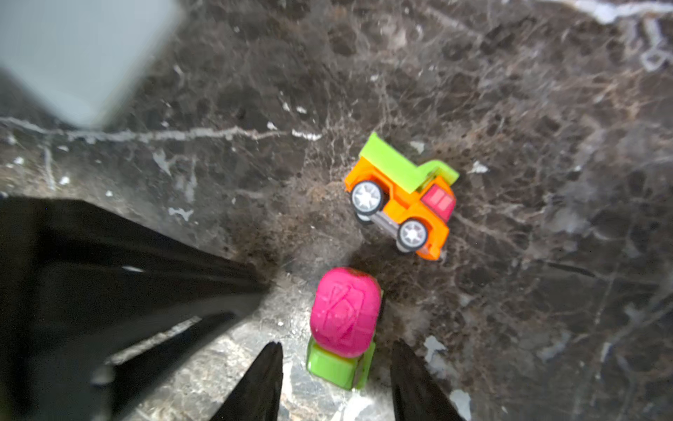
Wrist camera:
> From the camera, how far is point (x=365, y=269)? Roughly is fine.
0.12m
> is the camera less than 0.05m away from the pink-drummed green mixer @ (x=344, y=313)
no
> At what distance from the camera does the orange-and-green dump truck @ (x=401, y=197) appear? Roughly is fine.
0.09m
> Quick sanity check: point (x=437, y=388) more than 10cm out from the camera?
no
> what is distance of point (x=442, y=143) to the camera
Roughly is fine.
0.11m
